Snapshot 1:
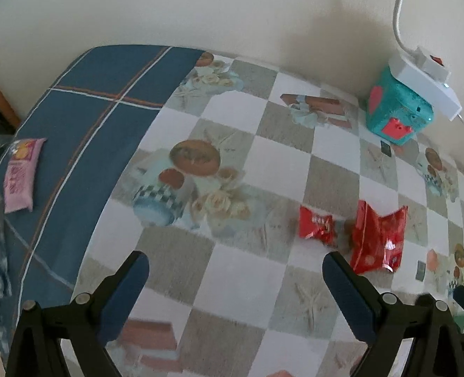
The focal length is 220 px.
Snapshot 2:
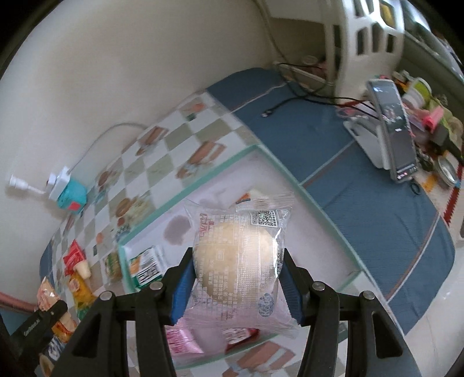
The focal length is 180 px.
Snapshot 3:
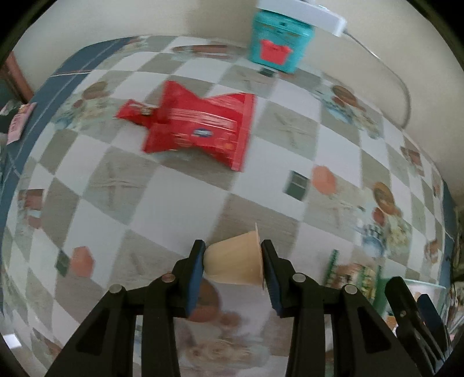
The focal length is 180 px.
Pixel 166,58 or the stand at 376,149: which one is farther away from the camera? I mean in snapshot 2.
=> pixel 166,58
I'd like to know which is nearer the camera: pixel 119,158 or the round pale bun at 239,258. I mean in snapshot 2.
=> the round pale bun at 239,258
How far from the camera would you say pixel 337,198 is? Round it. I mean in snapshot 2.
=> about 22 cm
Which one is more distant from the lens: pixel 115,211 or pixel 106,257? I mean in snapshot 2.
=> pixel 115,211
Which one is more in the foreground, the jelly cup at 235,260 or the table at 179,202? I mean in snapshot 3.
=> the jelly cup
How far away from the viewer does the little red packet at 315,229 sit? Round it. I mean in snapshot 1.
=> about 17 cm
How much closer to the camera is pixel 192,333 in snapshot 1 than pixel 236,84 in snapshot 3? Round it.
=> 3 cm
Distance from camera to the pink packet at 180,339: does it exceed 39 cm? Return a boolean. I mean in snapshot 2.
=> false
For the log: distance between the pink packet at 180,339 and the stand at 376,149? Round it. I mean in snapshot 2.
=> about 41 cm
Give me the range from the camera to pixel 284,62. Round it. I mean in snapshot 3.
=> about 18 cm
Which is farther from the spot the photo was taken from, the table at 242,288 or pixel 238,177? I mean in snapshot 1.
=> pixel 238,177
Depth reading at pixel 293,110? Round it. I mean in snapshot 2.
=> about 30 cm
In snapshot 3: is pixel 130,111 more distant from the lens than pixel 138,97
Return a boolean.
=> false
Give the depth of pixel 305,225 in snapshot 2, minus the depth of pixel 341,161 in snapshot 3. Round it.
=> 5 cm
